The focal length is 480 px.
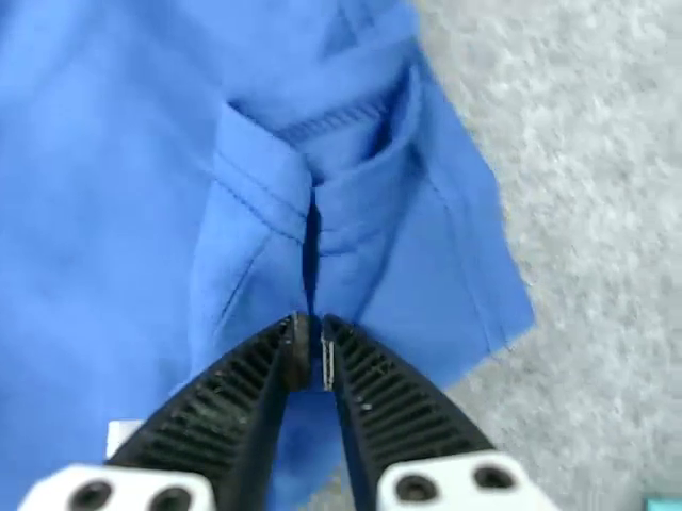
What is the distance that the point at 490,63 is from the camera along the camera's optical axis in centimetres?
15.1

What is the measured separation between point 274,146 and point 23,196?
0.241 ft

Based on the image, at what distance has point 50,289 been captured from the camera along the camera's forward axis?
0.139 m

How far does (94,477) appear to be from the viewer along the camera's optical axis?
0.238 ft

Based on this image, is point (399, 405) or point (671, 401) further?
point (671, 401)

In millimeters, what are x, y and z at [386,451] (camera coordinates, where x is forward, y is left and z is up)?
(82, -10, -34)

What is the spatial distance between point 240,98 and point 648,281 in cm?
14.5

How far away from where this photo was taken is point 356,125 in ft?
0.451

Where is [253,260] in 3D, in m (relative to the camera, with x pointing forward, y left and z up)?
(0.134, 0.021, -0.003)

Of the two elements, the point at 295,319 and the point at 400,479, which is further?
the point at 295,319

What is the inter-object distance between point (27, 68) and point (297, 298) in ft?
0.333

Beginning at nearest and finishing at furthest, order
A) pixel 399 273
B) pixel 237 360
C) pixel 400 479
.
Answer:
pixel 400 479 → pixel 237 360 → pixel 399 273

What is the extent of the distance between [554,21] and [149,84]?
0.127m

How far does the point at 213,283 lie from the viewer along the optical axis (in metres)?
0.137

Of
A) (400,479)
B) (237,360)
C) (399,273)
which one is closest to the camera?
(400,479)

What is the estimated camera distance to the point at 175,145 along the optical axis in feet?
0.465

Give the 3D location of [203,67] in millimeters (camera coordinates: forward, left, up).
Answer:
(142, 36, 53)

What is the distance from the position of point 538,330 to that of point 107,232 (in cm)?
13.6

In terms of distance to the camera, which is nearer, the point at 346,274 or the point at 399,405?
the point at 399,405

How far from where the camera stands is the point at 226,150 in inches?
5.50

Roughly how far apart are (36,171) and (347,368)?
0.106 meters

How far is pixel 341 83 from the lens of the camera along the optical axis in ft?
0.446

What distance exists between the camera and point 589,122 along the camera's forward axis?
0.157 m
